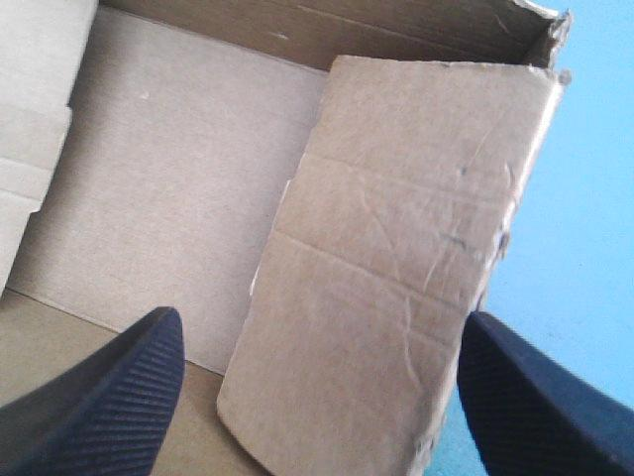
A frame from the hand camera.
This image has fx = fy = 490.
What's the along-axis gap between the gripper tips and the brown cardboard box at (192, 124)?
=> 183 millimeters
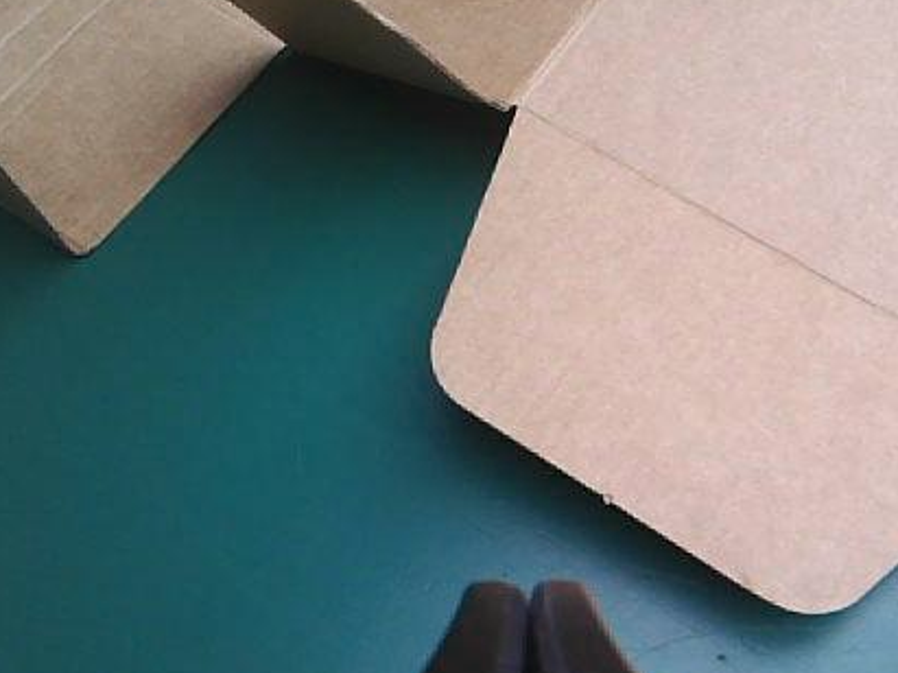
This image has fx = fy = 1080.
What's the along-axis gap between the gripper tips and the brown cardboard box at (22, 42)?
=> 290 millimeters
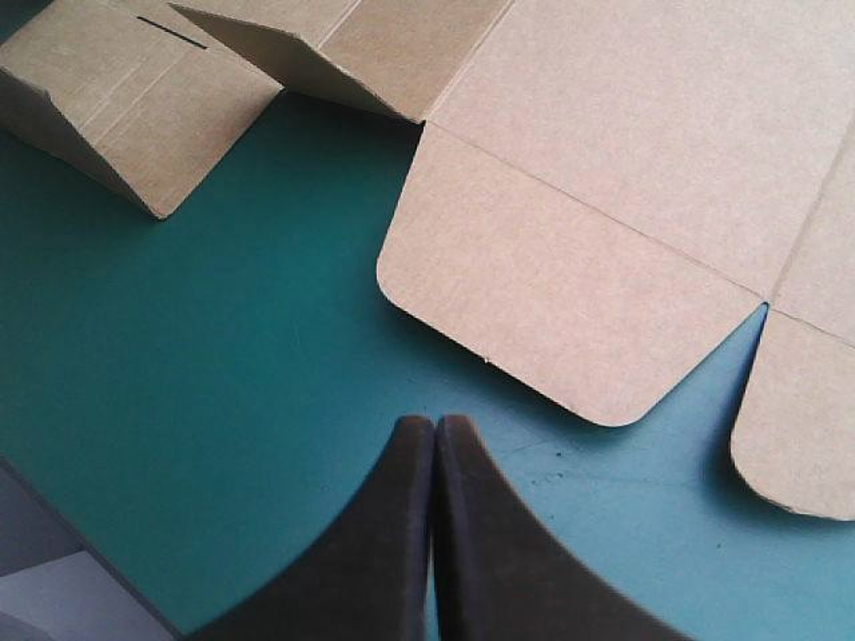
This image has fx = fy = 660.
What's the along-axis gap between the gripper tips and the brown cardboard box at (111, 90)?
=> 291 millimeters
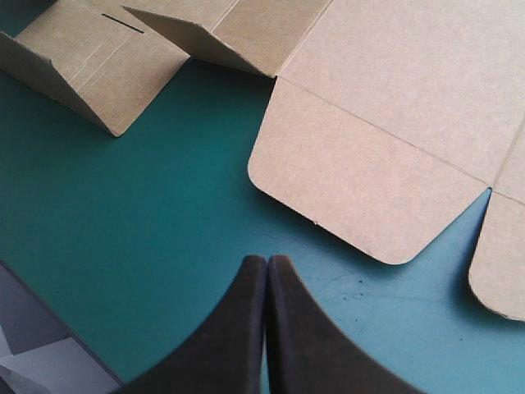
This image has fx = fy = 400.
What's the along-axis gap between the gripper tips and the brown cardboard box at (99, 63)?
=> 290 millimeters
